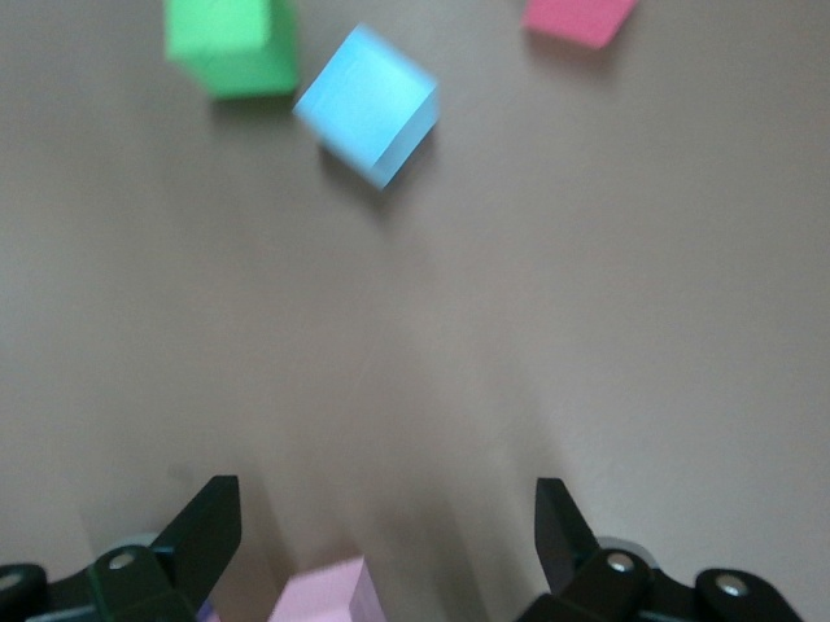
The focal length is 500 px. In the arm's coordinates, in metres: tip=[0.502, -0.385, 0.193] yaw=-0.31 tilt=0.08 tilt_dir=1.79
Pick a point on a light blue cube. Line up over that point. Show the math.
Light blue cube: at (370, 106)
Going straight down, the gripper lands at: (417, 397)
Offset right in the image ~ -0.021 m
Offset up in the image ~ 0.184 m
Image right, in the arm's axes = (cos(yaw), sin(yaw)) = (cos(-0.31), sin(-0.31)) = (0.952, -0.305)
Image up, in the arm's axes = (-sin(yaw), cos(yaw)) = (0.305, 0.952)
Move = offset right * image right + offset up * image up = -0.021 * (0.952, -0.305) + 0.184 * (0.305, 0.952) = (0.036, 0.182) m
Goal = tip + move = (0.502, -0.385) + (0.036, 0.182) = (0.538, -0.203) m
Distance to move = sqrt(0.036**2 + 0.182**2) = 0.186 m
Lined up before moving (within 0.02 m)? 0.186 >= 0.02, so no
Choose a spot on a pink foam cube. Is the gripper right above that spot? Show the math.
Pink foam cube: at (589, 22)
Going straight down, the gripper lands at: (417, 397)
Offset right in the image ~ 0.119 m
Offset up in the image ~ 0.248 m
Image right, in the arm's axes = (cos(yaw), sin(yaw)) = (cos(-0.31), sin(-0.31)) = (0.952, -0.305)
Image up, in the arm's axes = (-sin(yaw), cos(yaw)) = (0.305, 0.952)
Move = offset right * image right + offset up * image up = 0.119 * (0.952, -0.305) + 0.248 * (0.305, 0.952) = (0.189, 0.200) m
Goal = tip + move = (0.502, -0.385) + (0.189, 0.200) = (0.691, -0.185) m
Distance to move = sqrt(0.189**2 + 0.200**2) = 0.275 m
Lined up (within 0.02 m)? 0.275 >= 0.02, so no
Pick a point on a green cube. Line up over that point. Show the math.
Green cube: at (235, 46)
Going straight down, the gripper lands at: (417, 397)
Offset right in the image ~ -0.101 m
Offset up in the image ~ 0.224 m
Image right, in the arm's axes = (cos(yaw), sin(yaw)) = (cos(-0.31), sin(-0.31)) = (0.952, -0.305)
Image up, in the arm's axes = (-sin(yaw), cos(yaw)) = (0.305, 0.952)
Move = offset right * image right + offset up * image up = -0.101 * (0.952, -0.305) + 0.224 * (0.305, 0.952) = (-0.028, 0.244) m
Goal = tip + move = (0.502, -0.385) + (-0.028, 0.244) = (0.474, -0.141) m
Distance to move = sqrt((-0.028)**2 + 0.244**2) = 0.246 m
Lined up before moving (within 0.02 m)? 0.246 >= 0.02, so no
